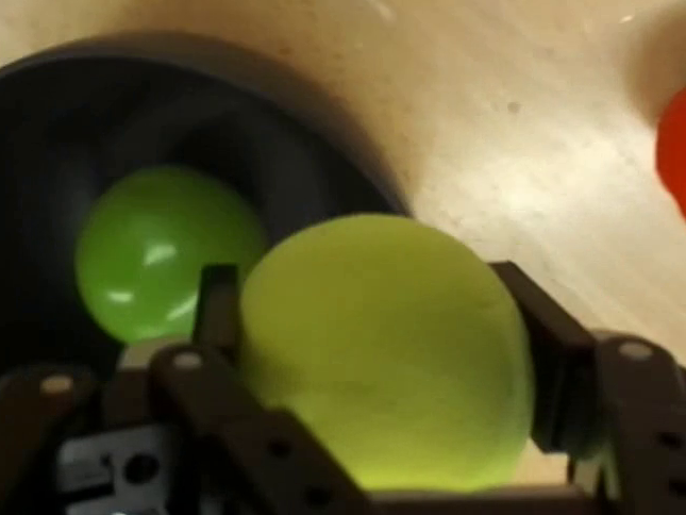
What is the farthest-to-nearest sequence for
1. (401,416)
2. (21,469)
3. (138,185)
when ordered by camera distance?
(138,185)
(401,416)
(21,469)

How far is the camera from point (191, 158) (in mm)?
283

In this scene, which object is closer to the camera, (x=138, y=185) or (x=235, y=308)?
(x=235, y=308)

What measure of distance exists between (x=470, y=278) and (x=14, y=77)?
14.9cm

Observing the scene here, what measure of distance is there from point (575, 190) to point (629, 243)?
0.089 ft

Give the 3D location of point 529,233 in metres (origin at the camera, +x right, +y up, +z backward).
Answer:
(0.065, 0.008, -0.286)

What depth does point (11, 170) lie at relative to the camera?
0.260 m

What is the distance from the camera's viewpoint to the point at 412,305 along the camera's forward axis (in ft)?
0.460

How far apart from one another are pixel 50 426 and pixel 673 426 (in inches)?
3.10

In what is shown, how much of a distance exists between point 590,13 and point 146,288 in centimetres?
15.6

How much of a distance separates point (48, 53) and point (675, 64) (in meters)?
0.185

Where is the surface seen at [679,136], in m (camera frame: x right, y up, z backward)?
(0.096, 0.035, -0.241)

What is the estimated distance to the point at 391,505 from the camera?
0.091 m

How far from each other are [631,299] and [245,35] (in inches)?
6.48

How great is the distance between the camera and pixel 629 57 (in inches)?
9.90

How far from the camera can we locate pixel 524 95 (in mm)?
260

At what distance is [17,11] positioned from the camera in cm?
26.5

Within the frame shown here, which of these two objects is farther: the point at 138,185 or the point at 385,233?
the point at 138,185

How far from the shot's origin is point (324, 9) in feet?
0.831

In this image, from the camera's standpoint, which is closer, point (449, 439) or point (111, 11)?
point (449, 439)

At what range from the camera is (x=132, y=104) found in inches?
10.74

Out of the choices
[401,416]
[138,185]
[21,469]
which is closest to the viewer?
[21,469]

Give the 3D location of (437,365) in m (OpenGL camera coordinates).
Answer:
(0.016, -0.019, -0.136)
